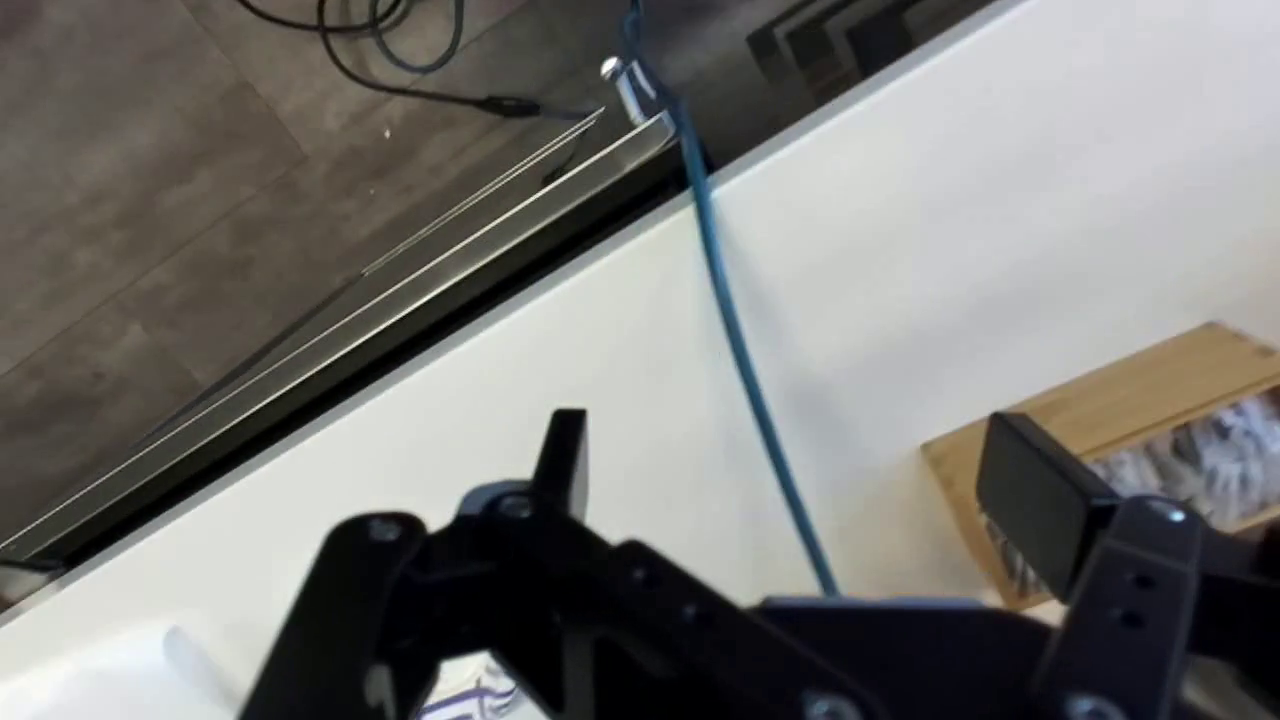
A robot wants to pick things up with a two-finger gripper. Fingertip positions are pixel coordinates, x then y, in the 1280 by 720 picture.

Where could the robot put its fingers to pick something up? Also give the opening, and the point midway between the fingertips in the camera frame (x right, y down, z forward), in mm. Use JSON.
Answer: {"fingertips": [[720, 379], [773, 363]], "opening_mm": 29, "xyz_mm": [54, 5, 392]}

